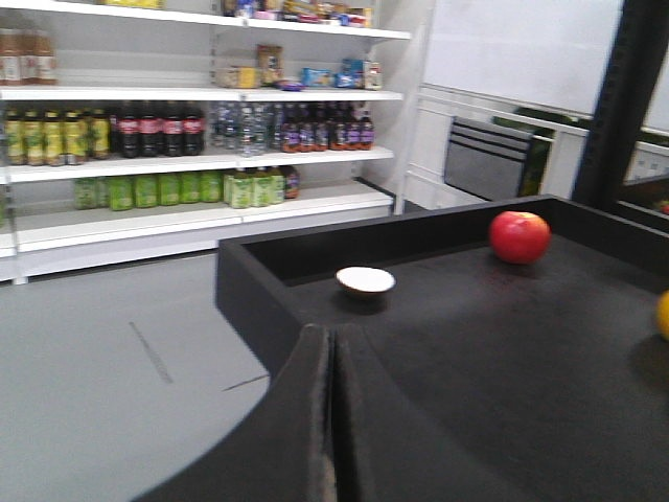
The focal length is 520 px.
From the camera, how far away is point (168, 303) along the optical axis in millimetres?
2057

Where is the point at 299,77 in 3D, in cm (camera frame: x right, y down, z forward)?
(-18.0, -87.7, 288.1)

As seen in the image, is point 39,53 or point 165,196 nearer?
point 39,53

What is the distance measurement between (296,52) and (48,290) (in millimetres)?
1706

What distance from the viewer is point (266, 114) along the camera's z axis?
2.642 meters

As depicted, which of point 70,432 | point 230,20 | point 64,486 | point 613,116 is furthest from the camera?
point 230,20

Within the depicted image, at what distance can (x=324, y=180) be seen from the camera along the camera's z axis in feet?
10.537

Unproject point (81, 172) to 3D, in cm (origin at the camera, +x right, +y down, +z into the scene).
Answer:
(-102.9, -26.1, 213.9)

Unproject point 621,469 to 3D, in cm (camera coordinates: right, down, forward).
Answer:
(26.6, 21.5, 47.8)

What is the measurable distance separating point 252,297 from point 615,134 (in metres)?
0.773

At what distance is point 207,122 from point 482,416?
2.387 metres

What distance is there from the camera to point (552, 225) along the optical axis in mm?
1055

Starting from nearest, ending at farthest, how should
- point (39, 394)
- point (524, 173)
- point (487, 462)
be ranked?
point (487, 462)
point (39, 394)
point (524, 173)

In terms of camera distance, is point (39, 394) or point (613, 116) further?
point (39, 394)

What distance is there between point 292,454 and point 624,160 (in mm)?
1095

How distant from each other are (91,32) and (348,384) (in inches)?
101.34

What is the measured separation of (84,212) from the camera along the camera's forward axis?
2408mm

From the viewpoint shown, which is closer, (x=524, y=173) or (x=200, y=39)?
(x=524, y=173)

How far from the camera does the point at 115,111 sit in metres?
2.347

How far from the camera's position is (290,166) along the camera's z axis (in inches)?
110.20

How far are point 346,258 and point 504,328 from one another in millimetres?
248

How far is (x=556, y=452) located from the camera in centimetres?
49.1

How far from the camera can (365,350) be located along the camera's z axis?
0.102m
